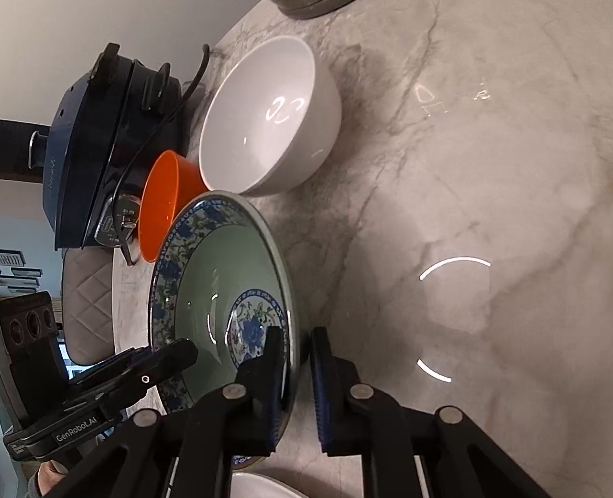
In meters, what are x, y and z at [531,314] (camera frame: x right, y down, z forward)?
(0.099, 0.027, 0.098)

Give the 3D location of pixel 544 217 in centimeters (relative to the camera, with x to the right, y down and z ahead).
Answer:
(10.6, -1.5, 9.8)

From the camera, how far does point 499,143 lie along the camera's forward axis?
11.3 cm

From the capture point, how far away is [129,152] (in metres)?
0.280

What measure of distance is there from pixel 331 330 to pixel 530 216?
0.411 ft

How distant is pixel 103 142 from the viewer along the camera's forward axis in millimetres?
252

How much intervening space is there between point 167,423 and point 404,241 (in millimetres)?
131

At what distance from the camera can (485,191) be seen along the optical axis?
0.388 feet

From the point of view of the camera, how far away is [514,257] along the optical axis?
0.107 metres

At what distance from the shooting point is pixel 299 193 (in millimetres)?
198

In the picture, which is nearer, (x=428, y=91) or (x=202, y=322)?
(x=428, y=91)

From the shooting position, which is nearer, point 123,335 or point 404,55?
point 404,55

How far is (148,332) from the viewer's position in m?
0.184

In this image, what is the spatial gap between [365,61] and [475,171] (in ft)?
0.363

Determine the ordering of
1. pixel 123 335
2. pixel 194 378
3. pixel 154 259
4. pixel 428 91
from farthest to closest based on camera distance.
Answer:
pixel 123 335 > pixel 154 259 > pixel 194 378 > pixel 428 91

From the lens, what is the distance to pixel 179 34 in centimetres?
58.7

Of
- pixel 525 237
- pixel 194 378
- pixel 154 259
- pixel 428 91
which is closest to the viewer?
pixel 525 237

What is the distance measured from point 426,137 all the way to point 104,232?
1.447 ft

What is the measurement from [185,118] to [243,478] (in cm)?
42.4

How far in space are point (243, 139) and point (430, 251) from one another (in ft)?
0.488

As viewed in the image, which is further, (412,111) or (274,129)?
(274,129)

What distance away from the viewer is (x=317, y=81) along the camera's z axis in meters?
0.127

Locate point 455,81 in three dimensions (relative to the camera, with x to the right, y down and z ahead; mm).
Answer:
(83, -94, 128)
